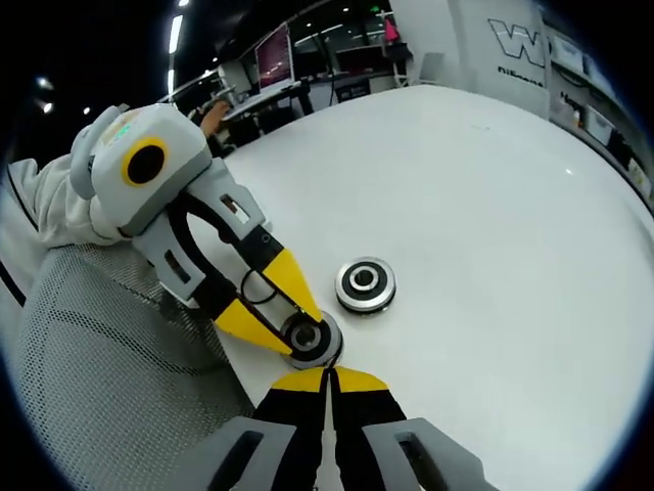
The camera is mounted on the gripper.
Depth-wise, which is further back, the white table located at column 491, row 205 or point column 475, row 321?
the white table located at column 491, row 205
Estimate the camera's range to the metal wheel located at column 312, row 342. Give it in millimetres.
128 millimetres
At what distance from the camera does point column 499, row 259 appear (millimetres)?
147 millimetres
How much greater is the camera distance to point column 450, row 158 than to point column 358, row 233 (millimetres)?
53 millimetres
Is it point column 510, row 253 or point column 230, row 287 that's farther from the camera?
point column 510, row 253
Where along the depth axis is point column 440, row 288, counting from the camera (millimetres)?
147 millimetres
